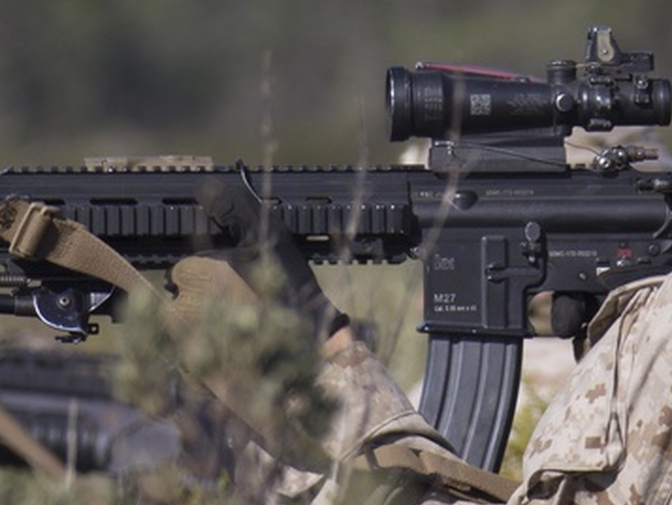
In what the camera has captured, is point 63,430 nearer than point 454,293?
No

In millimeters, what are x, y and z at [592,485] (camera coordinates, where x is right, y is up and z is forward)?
(405, -368, 7477)

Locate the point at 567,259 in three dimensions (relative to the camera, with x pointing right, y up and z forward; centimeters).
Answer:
(50, -1, 1014)

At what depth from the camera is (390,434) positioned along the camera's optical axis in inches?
321

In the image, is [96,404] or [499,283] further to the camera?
[96,404]

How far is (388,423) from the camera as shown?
816 cm

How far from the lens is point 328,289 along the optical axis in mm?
18035

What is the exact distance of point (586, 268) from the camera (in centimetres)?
1014

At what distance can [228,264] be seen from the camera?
9.45m

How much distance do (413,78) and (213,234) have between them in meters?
0.55

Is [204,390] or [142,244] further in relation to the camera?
[142,244]

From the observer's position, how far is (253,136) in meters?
78.2

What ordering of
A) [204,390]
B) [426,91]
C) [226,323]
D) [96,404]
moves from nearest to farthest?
1. [226,323]
2. [204,390]
3. [426,91]
4. [96,404]

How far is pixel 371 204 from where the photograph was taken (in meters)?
10.1

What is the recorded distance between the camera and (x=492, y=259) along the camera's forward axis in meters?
10.1

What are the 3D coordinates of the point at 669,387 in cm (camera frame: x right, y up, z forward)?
(51, -21, 730)

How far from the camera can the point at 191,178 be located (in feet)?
32.0

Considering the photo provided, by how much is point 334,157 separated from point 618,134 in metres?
47.5

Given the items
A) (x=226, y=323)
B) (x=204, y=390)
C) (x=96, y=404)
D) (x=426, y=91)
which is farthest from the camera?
(x=96, y=404)

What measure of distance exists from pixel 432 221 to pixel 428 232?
0.05m

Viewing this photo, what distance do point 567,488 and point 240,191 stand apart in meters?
2.49

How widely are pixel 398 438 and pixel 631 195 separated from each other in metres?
2.12

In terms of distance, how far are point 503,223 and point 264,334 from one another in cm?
401
